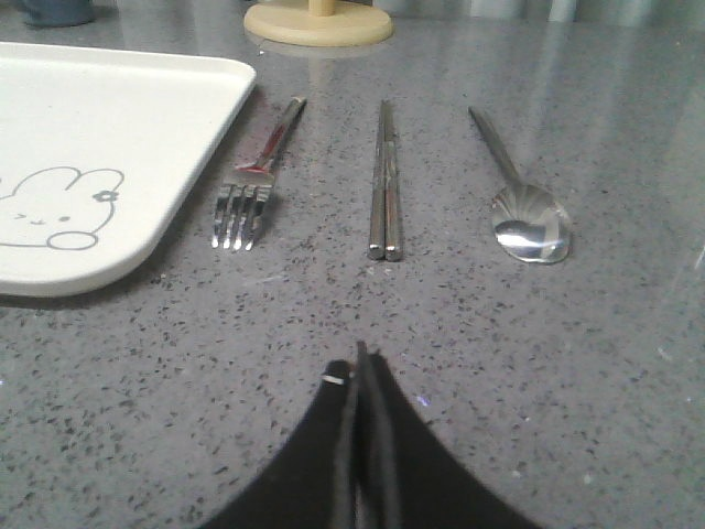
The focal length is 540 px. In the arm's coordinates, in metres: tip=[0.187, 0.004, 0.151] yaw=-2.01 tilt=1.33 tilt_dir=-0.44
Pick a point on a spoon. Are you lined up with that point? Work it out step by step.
Spoon: at (530, 216)
Where the gripper would land if lowered straight down: (363, 520)
Gap right in the image ≈ 0.084 m
Gap up in the image ≈ 0.152 m
Image right, in the arm's axes = (cos(yaw), sin(yaw)) = (cos(-2.01), sin(-2.01)) = (-0.425, -0.905)
Image up, in the arm's axes = (-sin(yaw), cos(yaw)) = (0.905, -0.425)
Move = gap right × image right + gap up × image up = 0.084 × (-0.425, -0.905) + 0.152 × (0.905, -0.425) = (0.102, -0.141) m
Goal = tip + move = (0.187, 0.004) + (0.102, -0.141) = (0.289, -0.137) m
Distance to move = √(0.102² + (-0.141)²) = 0.174 m
Lined up (within 0.02 m)? 0.174 ≥ 0.02, so no
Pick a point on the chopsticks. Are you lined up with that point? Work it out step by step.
Chopsticks: at (386, 182)
Where the gripper would land if lowered straight down: (363, 520)
Gap right in the image ≈ 0.015 m
Gap up in the image ≈ 0.179 m
Image right, in the arm's axes = (cos(yaw), sin(yaw)) = (cos(-2.01), sin(-2.01)) = (-0.425, -0.905)
Image up, in the arm's axes = (-sin(yaw), cos(yaw)) = (0.905, -0.425)
Move = gap right × image right + gap up × image up = 0.015 × (-0.425, -0.905) + 0.179 × (0.905, -0.425) = (0.156, -0.090) m
Goal = tip + move = (0.187, 0.004) + (0.156, -0.090) = (0.343, -0.086) m
Distance to move = √(0.156² + (-0.090)²) = 0.180 m
Lined up (within 0.02 m)? 0.180 ≥ 0.02, so no
